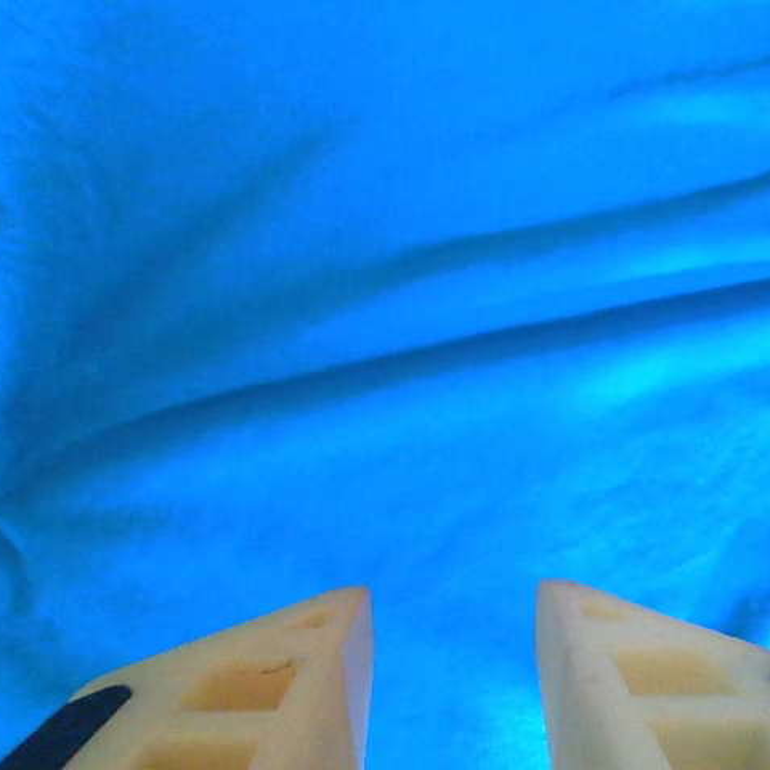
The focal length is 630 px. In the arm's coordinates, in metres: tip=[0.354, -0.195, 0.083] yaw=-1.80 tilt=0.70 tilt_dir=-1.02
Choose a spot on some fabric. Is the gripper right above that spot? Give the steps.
Fabric: pixel (446, 305)
Spot straight below the gripper: (318, 537)
Gap right in the picture ≈ 0.034 m
Gap up in the picture ≈ 0.056 m
Picture right, in the arm's axes = (cos(yaw), sin(yaw)) = (cos(-1.80), sin(-1.80)) = (-0.227, -0.974)
Picture up, in the arm's axes = (-sin(yaw), cos(yaw)) = (0.974, -0.227)
Move = gap right × picture right + gap up × picture up = 0.034 × (-0.227, -0.974) + 0.056 × (0.974, -0.227) = (0.047, -0.046) m
New position = tip + move = (0.354, -0.195) + (0.047, -0.046) = (0.401, -0.241) m
Distance to move = √(0.047² + (-0.046)²) = 0.066 m
Lined up (within 0.02 m)? 0.066 ≥ 0.02, so no
